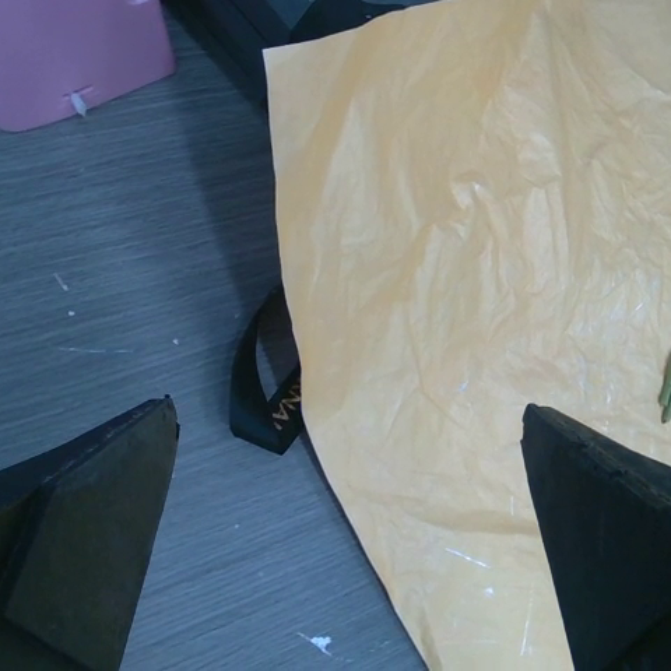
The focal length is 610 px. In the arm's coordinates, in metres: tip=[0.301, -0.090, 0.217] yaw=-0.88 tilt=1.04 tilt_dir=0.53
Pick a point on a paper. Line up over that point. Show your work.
Paper: pixel (495, 126)
Spot straight below the gripper: (260, 418)
Error right in the picture ~ 0.135 m
Error up in the picture ~ 0.176 m
Picture right, in the arm's axes = (cos(yaw), sin(yaw)) = (cos(-0.88), sin(-0.88)) = (0.637, -0.771)
Picture up, in the arm's axes = (-sin(yaw), cos(yaw)) = (0.771, 0.637)
Move = error right * picture right + error up * picture up = 0.135 * (0.637, -0.771) + 0.176 * (0.771, 0.637) = (0.222, 0.008) m
Goal = tip + move = (0.301, -0.090) + (0.222, 0.008) = (0.523, -0.082) m
Distance to move = sqrt(0.222**2 + 0.008**2) = 0.222 m
Lined up to begin with (within 0.02 m)? 0.222 >= 0.02, so no
